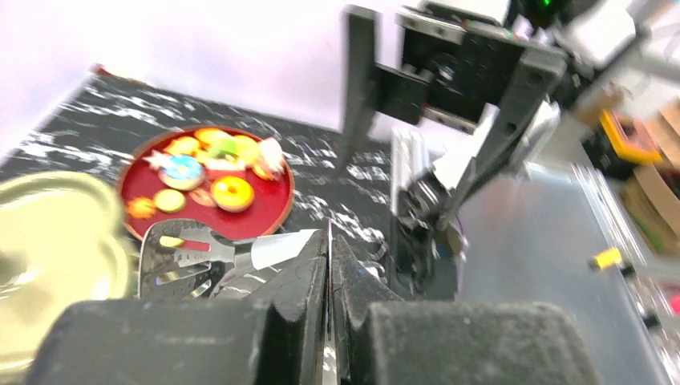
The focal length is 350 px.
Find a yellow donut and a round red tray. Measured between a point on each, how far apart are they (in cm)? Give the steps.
Yellow donut: at (232, 192), depth ~ 61.9 cm
Round red tray: at (256, 222), depth ~ 62.1 cm
Gap in the image plane ~ 6.8 cm
Depth gap = 62.1 - 61.9 = 0.2 cm
Straight-line distance = sqrt(gap in the image plane**2 + depth gap**2) = sqrt(6.8**2 + 0.2**2) = 6.8 cm
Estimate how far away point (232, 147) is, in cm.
64.5
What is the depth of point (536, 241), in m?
0.730
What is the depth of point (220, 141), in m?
0.635
